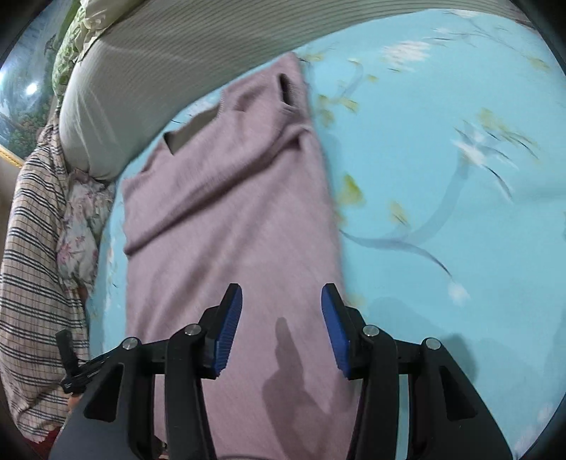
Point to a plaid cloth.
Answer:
(32,254)

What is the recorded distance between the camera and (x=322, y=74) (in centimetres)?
23.0

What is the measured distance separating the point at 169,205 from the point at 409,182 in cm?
30.5

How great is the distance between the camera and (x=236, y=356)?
159mm

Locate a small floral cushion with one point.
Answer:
[82,219]

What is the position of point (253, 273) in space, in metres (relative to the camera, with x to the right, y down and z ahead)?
(-0.023, 0.033, 0.180)

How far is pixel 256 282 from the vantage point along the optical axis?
0.576 feet

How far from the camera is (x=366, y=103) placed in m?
0.176

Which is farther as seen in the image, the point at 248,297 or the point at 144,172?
the point at 144,172

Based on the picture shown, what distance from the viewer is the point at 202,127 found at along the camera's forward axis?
0.348 metres

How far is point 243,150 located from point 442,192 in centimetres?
19.9

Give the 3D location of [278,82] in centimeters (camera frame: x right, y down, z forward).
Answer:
(-0.3, -18.8, 22.3)

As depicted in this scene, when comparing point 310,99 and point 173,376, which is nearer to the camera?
point 173,376

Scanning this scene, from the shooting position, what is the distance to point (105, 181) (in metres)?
0.609

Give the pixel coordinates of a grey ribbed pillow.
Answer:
(169,59)

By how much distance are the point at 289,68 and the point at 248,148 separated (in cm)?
14.8

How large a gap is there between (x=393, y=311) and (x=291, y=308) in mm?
73

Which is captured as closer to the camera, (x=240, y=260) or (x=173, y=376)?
(x=173, y=376)

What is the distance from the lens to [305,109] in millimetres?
210

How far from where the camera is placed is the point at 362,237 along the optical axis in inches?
5.67
